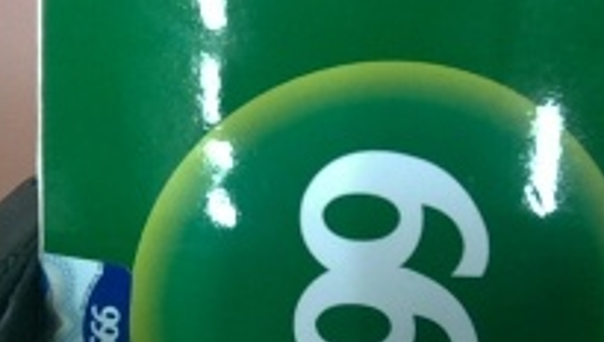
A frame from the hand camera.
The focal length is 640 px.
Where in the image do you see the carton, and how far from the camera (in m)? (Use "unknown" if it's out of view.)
x=387, y=231, 0.071 metres
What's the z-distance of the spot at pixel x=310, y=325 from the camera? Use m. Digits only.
0.073
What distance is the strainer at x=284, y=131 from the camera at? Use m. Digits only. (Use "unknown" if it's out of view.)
unknown
